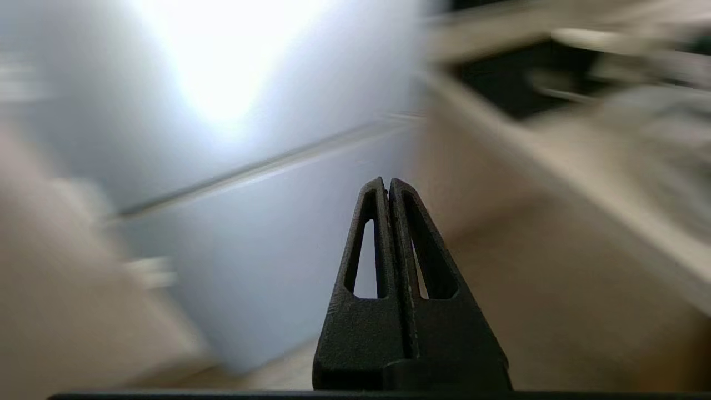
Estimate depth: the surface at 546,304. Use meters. 1.315 meters
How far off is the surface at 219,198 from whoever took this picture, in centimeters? 64.7 centimeters
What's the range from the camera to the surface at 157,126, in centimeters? 51.3 centimeters
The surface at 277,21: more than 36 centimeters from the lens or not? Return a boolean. True
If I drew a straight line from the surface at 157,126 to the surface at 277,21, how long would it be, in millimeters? 228 millimeters
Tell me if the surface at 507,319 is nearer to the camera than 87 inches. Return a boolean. True
